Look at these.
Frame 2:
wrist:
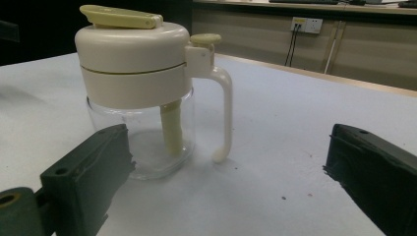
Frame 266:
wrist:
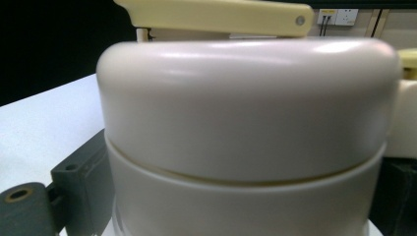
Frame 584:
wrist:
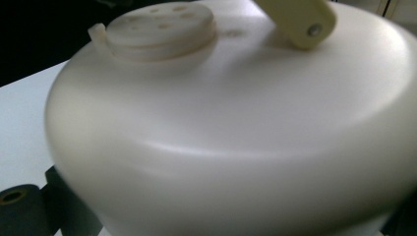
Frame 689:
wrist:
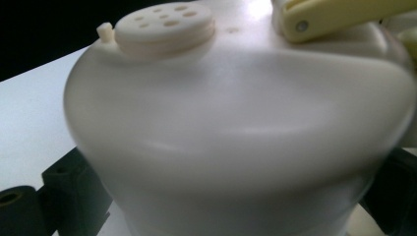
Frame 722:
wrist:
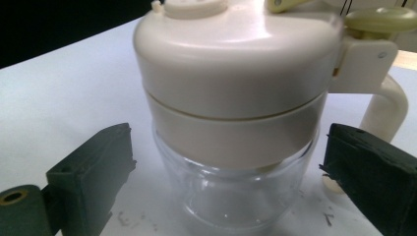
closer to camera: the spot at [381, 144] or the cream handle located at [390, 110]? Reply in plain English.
The spot at [381, 144] is closest.
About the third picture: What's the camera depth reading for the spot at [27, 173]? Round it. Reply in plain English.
It's about 7 in away.
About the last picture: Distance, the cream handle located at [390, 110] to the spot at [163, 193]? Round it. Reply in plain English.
About 5 in apart.
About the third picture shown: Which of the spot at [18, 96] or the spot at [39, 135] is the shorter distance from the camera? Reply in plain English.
It looks like the spot at [39, 135] is nearer.
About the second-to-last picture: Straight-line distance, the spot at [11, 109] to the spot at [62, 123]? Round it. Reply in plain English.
4 in or so.
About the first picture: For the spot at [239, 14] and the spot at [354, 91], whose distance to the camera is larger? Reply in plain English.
The more distant is the spot at [239, 14].
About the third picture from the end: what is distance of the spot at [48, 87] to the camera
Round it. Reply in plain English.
Around 12 in.
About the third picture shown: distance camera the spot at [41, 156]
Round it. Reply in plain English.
Somewhere near 7 in.
